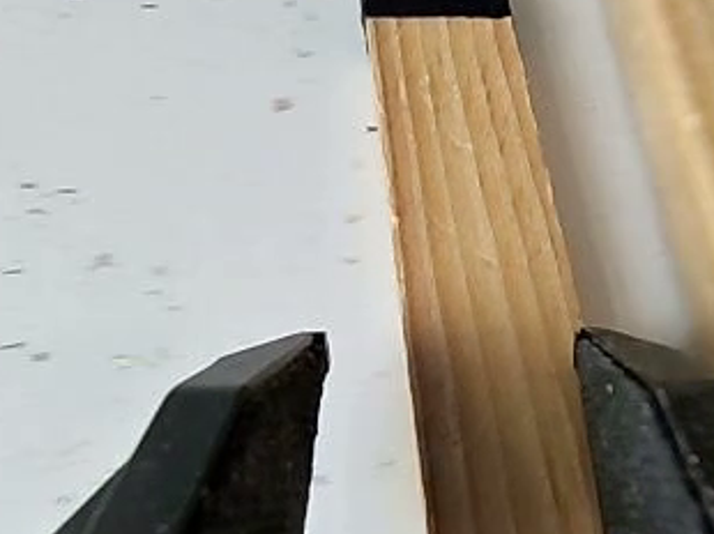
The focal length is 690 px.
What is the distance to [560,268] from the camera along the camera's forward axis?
104mm

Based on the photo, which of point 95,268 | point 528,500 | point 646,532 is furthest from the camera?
point 95,268

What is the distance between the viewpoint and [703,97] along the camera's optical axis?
109 millimetres

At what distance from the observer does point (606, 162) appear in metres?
0.116

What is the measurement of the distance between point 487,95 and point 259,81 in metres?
0.041

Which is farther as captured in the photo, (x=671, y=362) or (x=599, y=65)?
(x=599, y=65)

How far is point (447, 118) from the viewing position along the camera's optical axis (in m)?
0.116

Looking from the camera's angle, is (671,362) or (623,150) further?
(623,150)

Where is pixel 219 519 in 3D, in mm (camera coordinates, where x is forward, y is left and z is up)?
(64, 12, -23)

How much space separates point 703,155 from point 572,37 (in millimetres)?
36

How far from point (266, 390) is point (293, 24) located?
0.084 m

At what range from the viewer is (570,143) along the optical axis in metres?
0.119

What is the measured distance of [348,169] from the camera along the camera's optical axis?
0.396 ft

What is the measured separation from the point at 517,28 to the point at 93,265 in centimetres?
8.5

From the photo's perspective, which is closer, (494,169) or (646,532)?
(646,532)

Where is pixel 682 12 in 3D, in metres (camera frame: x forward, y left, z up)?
(0.116, -0.055, 0.043)

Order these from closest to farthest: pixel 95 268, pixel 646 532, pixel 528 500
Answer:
pixel 646 532 → pixel 528 500 → pixel 95 268

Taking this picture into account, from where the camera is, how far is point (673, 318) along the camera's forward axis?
104mm

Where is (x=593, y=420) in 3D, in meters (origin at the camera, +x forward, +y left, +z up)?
(0.091, -0.032, -0.021)

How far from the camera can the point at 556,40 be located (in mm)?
128

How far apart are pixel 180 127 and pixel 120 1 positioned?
3.3 centimetres

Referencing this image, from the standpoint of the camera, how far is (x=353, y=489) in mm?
97

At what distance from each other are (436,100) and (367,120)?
1.4cm
